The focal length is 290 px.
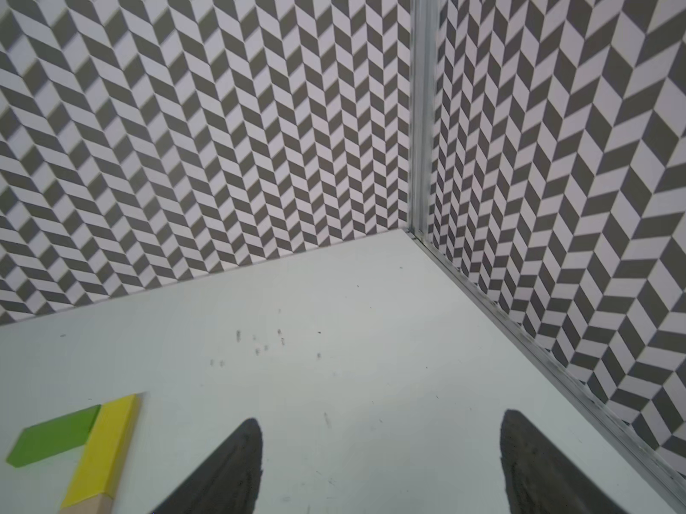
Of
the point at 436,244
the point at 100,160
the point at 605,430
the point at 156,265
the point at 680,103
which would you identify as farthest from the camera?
the point at 436,244

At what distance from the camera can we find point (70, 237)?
44.6cm

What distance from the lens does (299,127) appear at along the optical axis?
1.547ft

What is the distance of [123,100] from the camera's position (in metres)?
0.400

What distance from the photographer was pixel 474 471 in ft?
0.743

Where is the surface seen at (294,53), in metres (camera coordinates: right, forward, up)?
(-0.068, 0.431, 0.275)

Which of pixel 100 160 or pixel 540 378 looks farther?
pixel 100 160

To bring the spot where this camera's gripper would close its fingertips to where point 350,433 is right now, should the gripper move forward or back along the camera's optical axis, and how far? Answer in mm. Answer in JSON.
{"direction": "forward", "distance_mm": 168}

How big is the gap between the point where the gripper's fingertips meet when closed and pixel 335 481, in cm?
18.2

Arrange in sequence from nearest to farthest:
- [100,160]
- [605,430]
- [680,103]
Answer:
[680,103]
[605,430]
[100,160]

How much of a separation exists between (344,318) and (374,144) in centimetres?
29.9

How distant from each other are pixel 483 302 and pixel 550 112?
0.769 feet

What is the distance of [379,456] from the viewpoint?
243 mm

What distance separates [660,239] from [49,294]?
2.472 ft

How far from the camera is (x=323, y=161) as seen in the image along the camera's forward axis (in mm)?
503

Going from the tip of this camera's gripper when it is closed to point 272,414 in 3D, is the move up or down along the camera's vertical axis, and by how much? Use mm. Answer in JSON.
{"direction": "down", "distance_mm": 91}

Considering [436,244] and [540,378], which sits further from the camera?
[436,244]

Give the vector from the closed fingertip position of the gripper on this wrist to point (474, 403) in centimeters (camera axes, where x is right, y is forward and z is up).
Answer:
(12.0, 18.3, -8.2)

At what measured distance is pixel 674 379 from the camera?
0.740ft

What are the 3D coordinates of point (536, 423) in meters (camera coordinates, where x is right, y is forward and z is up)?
(0.181, 0.255, -0.146)

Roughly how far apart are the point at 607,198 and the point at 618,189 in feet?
0.038

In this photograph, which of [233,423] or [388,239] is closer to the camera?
[233,423]

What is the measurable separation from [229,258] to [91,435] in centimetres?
29.5

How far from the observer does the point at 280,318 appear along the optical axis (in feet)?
1.293

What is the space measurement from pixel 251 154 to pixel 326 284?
227mm

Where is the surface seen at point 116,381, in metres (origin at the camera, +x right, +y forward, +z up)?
(-0.251, 0.329, -0.130)

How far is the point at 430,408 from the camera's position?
274mm
